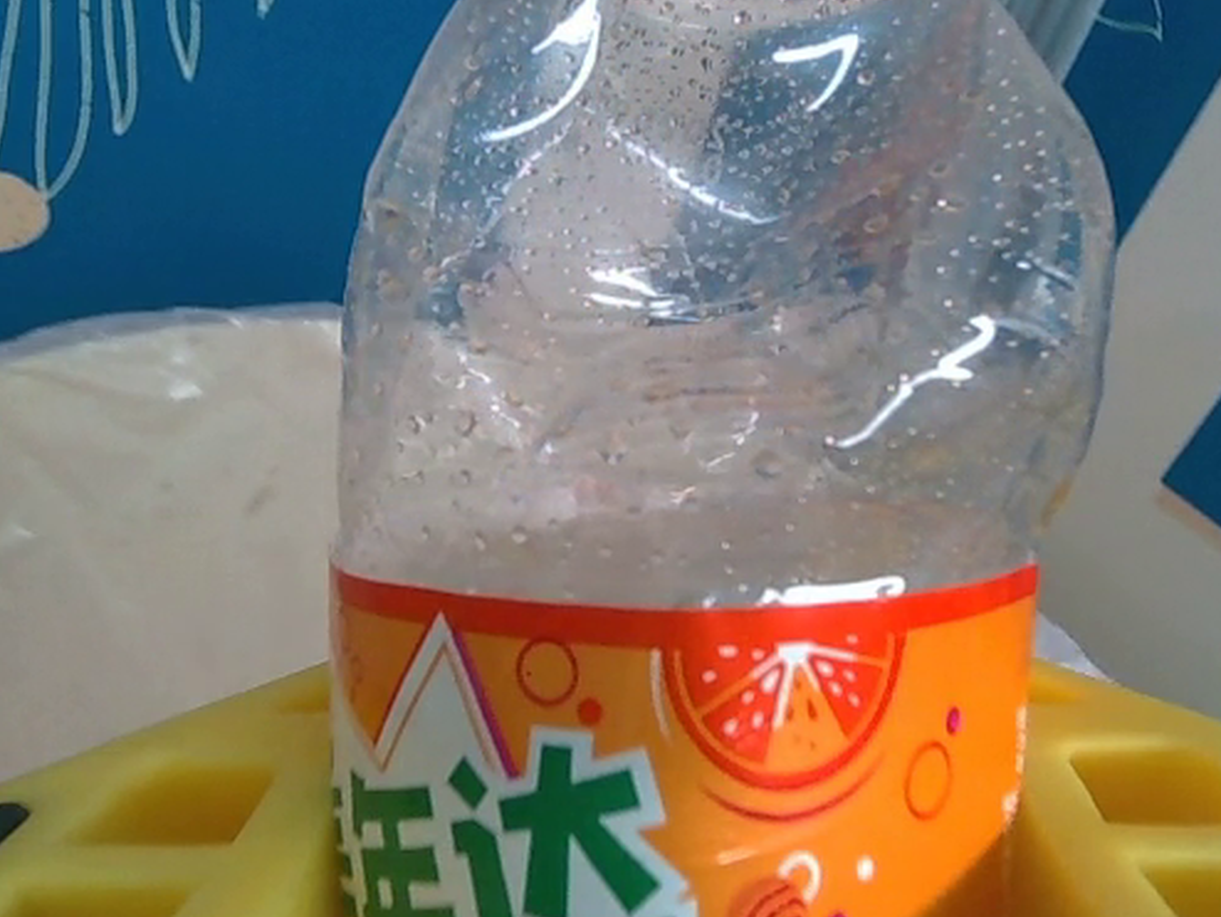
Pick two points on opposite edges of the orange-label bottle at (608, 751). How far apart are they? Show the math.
True span ≈ 4.3 cm
Endpoints: (337, 753), (1022, 748)
Apparent span = √((1022 − 337)² + (753 − 748)²) = 685 px
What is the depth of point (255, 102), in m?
0.408
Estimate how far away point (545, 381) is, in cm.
6.5
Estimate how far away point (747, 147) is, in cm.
7.5
